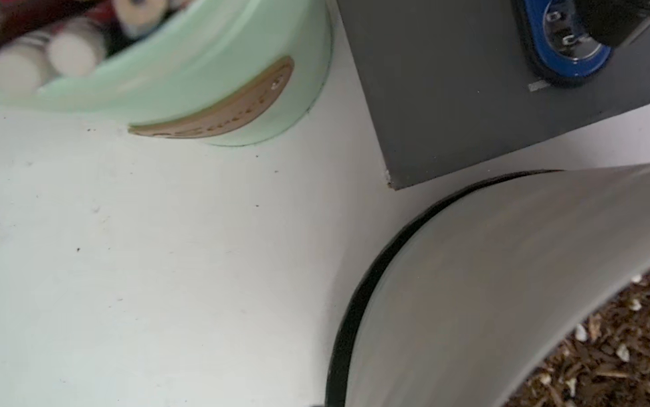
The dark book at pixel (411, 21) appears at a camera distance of 0.194 m.
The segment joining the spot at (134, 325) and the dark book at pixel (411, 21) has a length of 0.200 m.
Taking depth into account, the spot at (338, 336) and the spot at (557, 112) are 0.152 m apart.
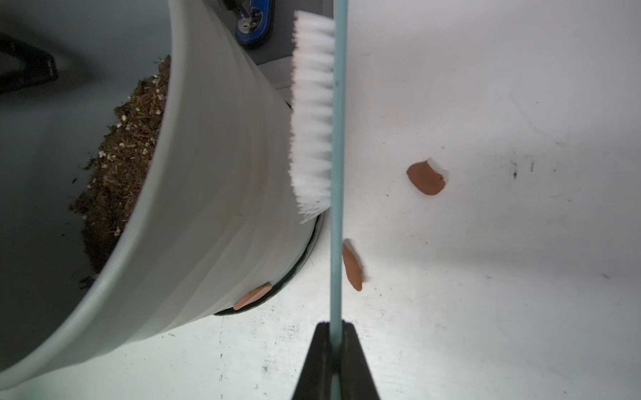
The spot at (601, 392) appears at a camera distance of 0.158 m.
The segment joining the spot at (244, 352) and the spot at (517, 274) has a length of 0.253 m.
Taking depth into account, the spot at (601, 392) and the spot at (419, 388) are 0.120 m apart.
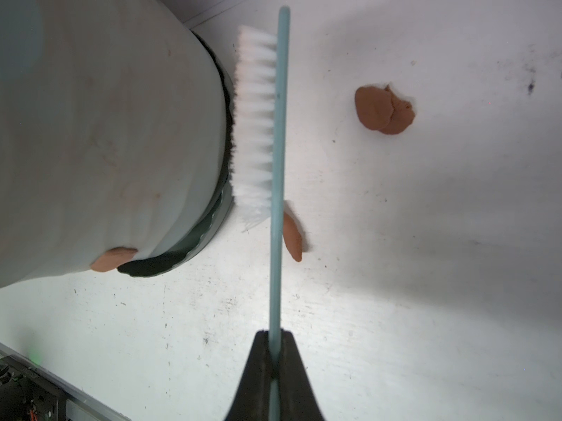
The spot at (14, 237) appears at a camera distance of 0.091 m.
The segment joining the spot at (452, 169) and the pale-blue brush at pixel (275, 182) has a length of 0.120 m.
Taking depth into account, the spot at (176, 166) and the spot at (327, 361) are 0.162 m apart.
